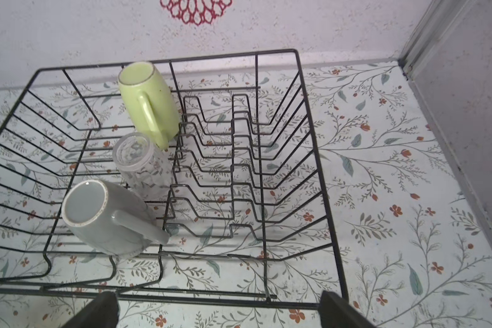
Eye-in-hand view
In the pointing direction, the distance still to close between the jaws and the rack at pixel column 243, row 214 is 22 centimetres.
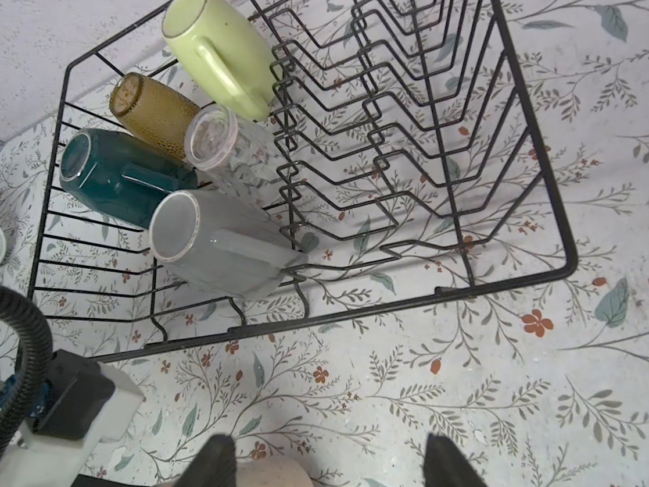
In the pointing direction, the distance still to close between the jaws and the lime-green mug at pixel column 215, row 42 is 33 centimetres.
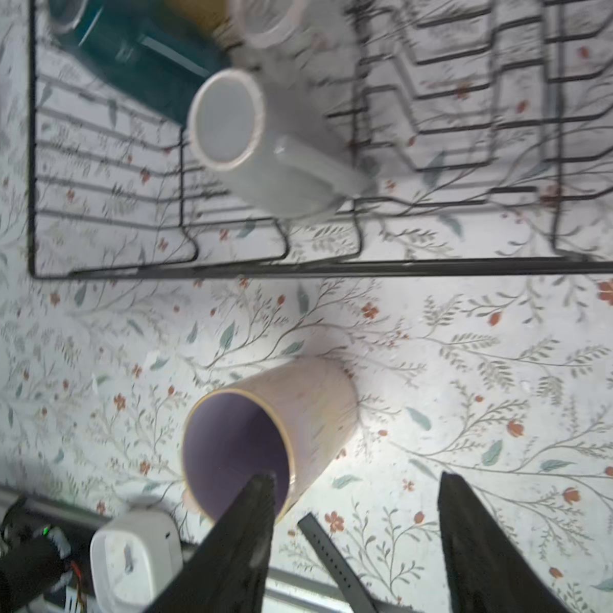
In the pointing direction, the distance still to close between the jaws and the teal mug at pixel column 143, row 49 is 23 centimetres.
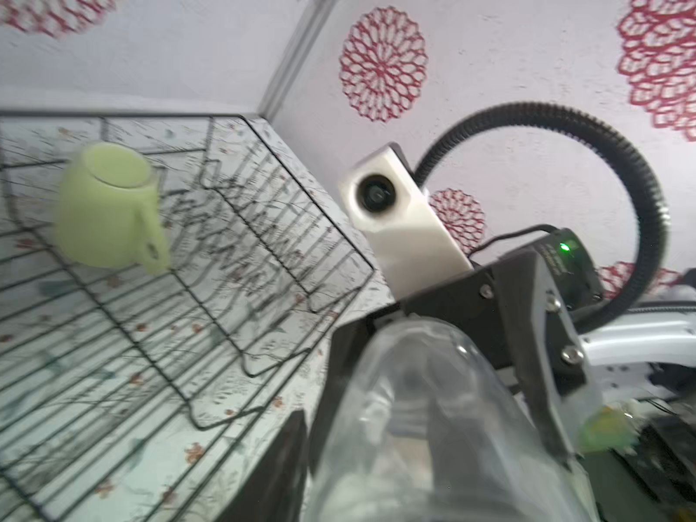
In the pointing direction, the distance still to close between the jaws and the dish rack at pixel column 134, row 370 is 15 centimetres.
